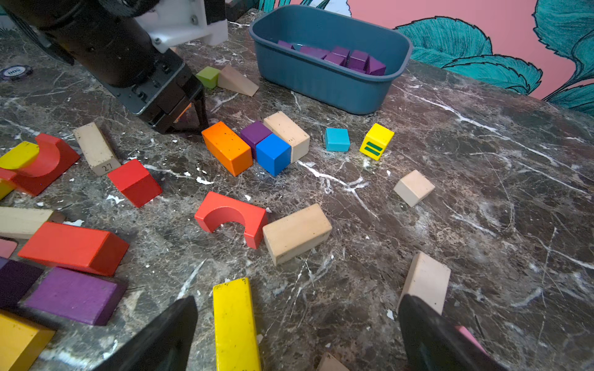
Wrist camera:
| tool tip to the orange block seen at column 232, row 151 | 186 millimetres |
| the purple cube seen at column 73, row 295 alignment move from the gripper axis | 177 millimetres left, 55 millimetres down |
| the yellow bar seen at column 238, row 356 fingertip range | 94 millimetres |
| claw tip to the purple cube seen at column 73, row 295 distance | 192 millimetres |
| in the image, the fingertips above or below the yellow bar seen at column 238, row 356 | above |
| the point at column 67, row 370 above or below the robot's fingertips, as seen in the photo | below |
